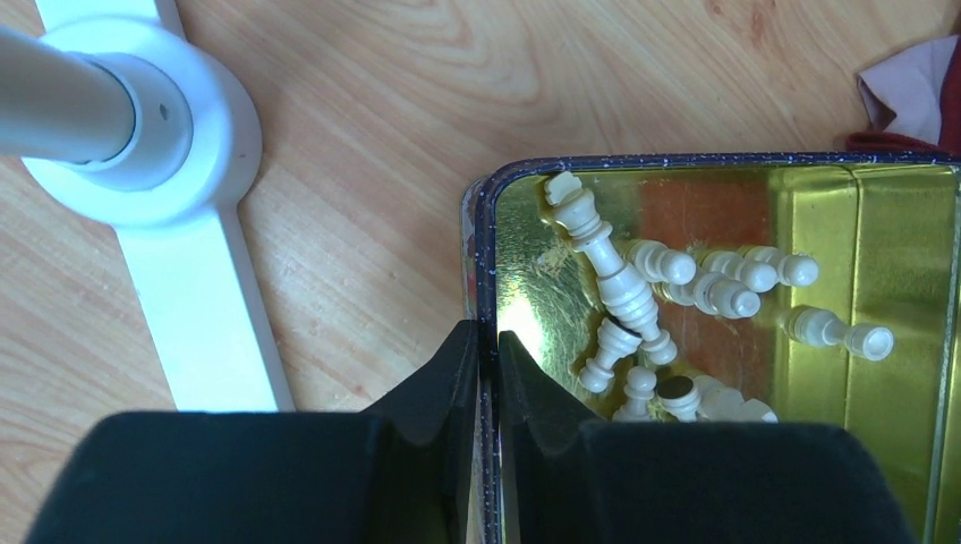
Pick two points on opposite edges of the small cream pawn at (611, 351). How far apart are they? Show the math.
Actual size ≈ 2.7 cm
Edge pixels: (591, 391), (623, 329)
Apparent size = √((623 − 591)² + (391 − 329)²) = 70 px
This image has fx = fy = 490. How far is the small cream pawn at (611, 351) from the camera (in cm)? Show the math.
Depth = focal length × actual size ÷ apparent size = 490 × 2.7 ÷ 70 = 18.9 cm
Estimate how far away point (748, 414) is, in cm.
17.2
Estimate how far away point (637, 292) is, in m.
0.171
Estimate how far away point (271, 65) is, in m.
0.161
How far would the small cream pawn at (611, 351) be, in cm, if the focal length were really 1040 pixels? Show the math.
Depth = focal length × actual size ÷ apparent size = 1040 × 2.7 ÷ 70 = 40.1 cm
